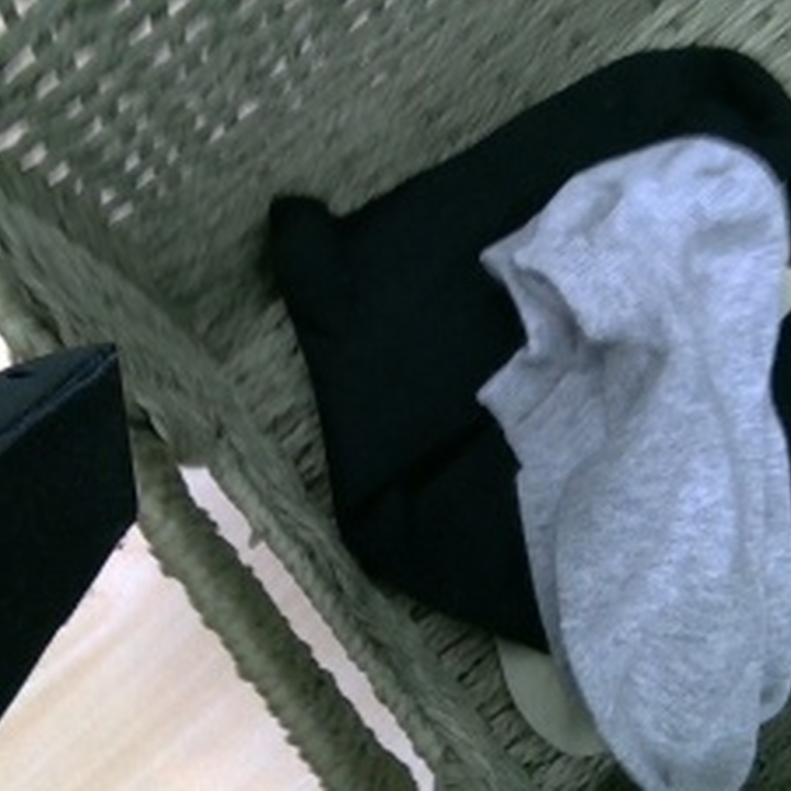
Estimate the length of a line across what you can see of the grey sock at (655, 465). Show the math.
True span ≈ 6.9 cm
Opposite edges: (519, 472), (789, 460)
Span in the image = √((789 − 519)² + (472 − 460)²) = 270 px
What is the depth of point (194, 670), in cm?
22.9
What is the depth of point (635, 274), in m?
0.17
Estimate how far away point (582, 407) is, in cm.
19.2
